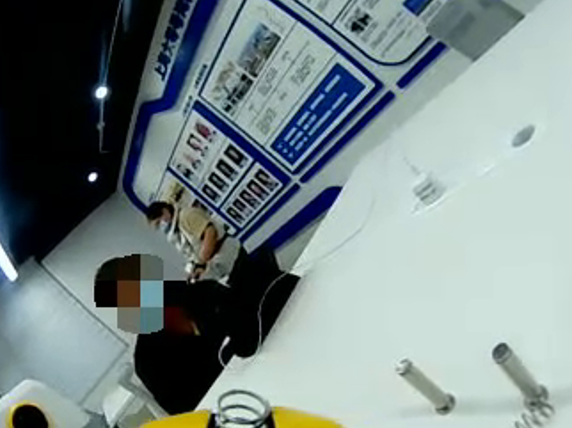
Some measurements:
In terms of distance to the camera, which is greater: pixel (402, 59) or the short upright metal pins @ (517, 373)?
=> pixel (402, 59)
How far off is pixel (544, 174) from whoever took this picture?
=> 1.1 feet
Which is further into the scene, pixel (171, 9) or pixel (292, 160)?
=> pixel (292, 160)
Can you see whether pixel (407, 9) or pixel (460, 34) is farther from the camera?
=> pixel (407, 9)
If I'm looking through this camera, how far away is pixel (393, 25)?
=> 6.4 feet
